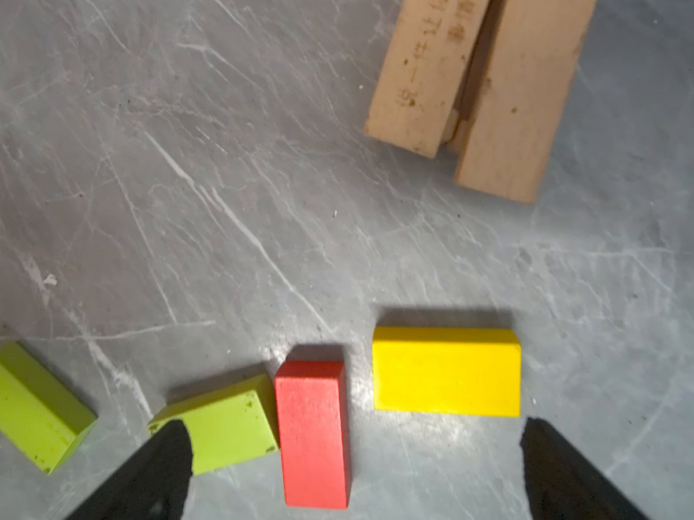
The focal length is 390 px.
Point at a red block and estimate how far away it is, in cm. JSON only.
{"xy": [308, 381], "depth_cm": 17.0}
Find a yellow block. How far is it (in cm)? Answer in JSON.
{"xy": [439, 369], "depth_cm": 16.1}
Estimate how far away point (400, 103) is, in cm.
12.2
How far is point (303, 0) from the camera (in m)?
0.166
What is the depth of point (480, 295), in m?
0.170
